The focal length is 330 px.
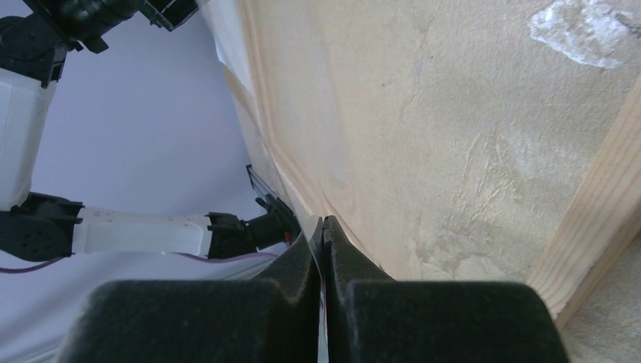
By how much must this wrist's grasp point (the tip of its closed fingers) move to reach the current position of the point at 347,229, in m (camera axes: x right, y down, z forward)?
(0.024, 0.031, 0.212)

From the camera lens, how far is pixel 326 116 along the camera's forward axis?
314mm

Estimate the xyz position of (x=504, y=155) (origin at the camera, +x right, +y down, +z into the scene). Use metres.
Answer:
(0.081, -0.014, 0.148)

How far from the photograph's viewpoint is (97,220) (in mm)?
477

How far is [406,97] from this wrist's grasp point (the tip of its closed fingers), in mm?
98

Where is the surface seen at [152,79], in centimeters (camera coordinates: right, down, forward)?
(-38.8, -23.9, 72.5)

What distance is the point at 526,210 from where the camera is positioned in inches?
5.80

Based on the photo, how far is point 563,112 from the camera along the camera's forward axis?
0.391ft

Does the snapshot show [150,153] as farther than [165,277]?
No

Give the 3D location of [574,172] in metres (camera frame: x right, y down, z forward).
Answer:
(0.094, -0.005, 0.123)

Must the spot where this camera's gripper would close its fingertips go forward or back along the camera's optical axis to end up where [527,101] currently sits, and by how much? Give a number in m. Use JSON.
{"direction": "back", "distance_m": 0.019}

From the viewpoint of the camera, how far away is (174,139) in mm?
785

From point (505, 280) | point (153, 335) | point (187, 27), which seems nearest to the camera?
point (153, 335)

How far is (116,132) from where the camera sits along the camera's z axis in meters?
0.731

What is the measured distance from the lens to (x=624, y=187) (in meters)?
0.110

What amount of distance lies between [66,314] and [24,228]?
51.2 centimetres

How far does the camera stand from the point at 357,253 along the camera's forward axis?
0.317 ft

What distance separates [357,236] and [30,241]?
1.433 ft

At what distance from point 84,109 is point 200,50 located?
0.277 metres

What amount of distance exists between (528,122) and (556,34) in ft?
0.110

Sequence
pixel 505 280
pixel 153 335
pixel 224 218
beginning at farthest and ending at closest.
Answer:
pixel 224 218 → pixel 505 280 → pixel 153 335

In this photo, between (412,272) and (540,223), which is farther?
(412,272)

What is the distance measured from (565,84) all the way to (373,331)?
0.418 feet

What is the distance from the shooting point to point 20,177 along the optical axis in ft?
1.331

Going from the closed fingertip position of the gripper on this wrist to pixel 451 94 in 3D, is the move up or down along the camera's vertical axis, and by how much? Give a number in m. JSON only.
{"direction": "up", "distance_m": 0.062}

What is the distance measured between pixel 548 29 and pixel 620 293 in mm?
101

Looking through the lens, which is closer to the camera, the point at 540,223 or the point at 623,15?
the point at 623,15
